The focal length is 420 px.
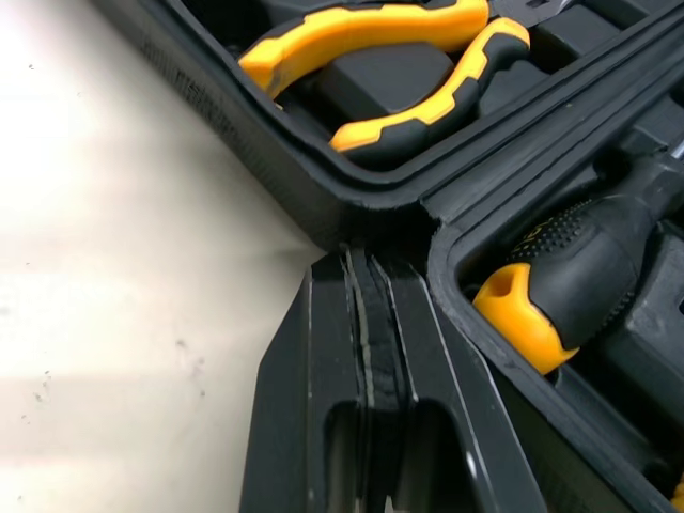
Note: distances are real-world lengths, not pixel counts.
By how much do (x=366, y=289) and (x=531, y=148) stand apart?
2.46 inches

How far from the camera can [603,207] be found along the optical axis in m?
0.104

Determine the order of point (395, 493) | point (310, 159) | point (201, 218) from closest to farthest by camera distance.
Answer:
point (395, 493) → point (310, 159) → point (201, 218)

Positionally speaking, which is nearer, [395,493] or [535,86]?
[395,493]

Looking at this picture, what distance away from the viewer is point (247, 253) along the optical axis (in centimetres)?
10.8

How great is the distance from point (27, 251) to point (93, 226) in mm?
15

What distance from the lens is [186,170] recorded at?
0.377 feet

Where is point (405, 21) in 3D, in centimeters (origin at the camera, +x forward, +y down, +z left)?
(12.1, -6.8, -1.9)

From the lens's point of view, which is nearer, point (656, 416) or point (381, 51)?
point (656, 416)

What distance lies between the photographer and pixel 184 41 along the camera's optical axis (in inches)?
3.80

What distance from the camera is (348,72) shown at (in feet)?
0.370

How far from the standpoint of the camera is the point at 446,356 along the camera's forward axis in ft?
0.201

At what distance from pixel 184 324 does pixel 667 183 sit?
13.4 centimetres

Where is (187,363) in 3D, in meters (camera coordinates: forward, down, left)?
(0.093, 0.024, 0.034)

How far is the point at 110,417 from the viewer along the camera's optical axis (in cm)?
8.5

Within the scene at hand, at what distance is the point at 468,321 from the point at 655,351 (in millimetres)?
53

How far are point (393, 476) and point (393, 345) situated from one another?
0.063ft

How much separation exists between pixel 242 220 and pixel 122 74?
62mm

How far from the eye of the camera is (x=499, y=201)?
0.306 feet

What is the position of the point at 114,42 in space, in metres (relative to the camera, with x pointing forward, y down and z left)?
(0.130, -0.067, 0.070)

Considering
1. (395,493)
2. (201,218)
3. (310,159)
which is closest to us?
(395,493)

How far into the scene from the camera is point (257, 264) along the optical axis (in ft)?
0.351

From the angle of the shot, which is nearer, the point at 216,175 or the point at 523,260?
the point at 523,260
